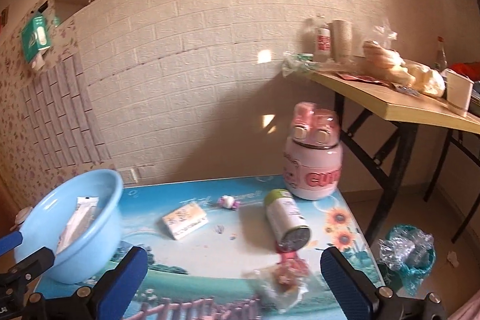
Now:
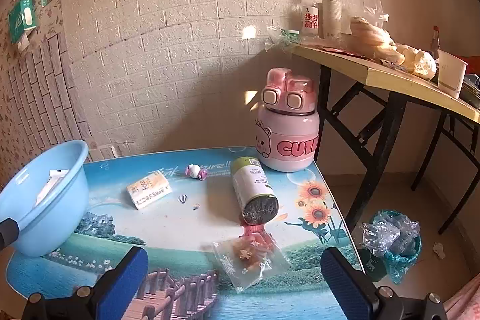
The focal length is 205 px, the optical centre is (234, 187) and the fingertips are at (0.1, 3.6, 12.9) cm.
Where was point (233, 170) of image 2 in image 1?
[267, 202]
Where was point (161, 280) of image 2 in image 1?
[207, 306]
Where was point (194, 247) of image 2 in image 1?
[236, 275]
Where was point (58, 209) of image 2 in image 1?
[96, 239]
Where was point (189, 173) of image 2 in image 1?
[223, 204]
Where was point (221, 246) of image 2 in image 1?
[262, 273]
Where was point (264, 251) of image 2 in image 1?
[300, 276]
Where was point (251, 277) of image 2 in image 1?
[291, 300]
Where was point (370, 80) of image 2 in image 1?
[388, 115]
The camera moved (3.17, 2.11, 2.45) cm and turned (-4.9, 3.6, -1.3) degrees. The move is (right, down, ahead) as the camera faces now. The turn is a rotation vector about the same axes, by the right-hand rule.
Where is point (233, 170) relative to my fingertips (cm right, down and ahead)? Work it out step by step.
Match in image 1: (267, 202)
Lens distortion: small
Corrected for the turn = (267, 202) rotated by (4.9, -3.6, 1.3) degrees = (254, 185)
Parallax in x = 254 - 233 = 21 px
Pixels from centre = 254 - 234 = 20 px
Depth = (focal length × move right - pixels from centre × move ahead) / parallax = (205 × 3.17 - 20 × 2.45) / 21 = (649.85 - 49) / 21 = 600.85 / 21 = 28.6 cm
Right of the camera = (x - centre x) × depth / focal length = (233 - 234) × 28.6 / 205 = -0.1 cm
Down from the camera = (y - centre y) × depth / focal length = (170 - 187) × 28.6 / 205 = -2.4 cm
Offset = (right, down, depth) - fingertips = (-0.1, -2.4, 28.6) - (0.1, 3.6, 12.9) = (-0.2, -6.0, 15.7) cm
Is that point where the fingertips would close? no
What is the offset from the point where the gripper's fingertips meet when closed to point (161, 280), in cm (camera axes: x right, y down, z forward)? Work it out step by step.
Match in image 1: (207, 306)
Lens distortion: too large to triangulate
Depth by eye ≈ 19.9 cm
Right of the camera ≈ -8.0 cm
Down from the camera ≈ 10.3 cm
Offset = (right, down, depth) - fingertips = (-8.0, 10.3, 19.9) - (0.1, 3.6, 12.9) = (-8.1, 6.7, 7.0) cm
Is that point where the fingertips would close? no
